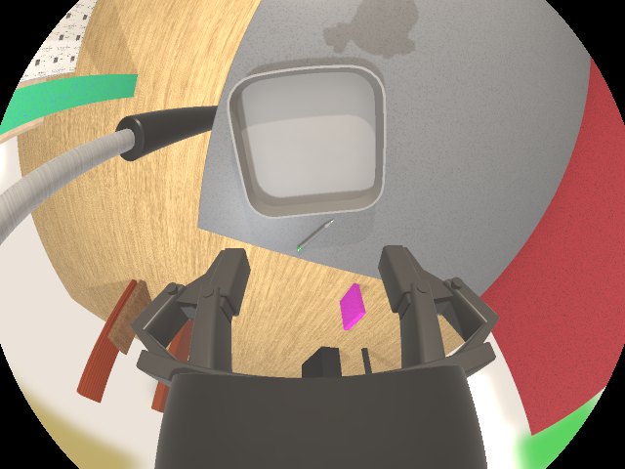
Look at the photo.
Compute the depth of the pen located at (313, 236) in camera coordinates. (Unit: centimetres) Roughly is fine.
About 39 centimetres from the camera.
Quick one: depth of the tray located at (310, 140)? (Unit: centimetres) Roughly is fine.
Its depth is about 29 centimetres.
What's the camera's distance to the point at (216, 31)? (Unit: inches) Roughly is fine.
Somewhere near 26 inches.
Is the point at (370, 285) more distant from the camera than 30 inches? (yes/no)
yes
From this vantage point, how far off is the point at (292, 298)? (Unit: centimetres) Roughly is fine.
186 centimetres from the camera.
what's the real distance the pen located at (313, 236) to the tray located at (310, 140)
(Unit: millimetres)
I get 178 millimetres.
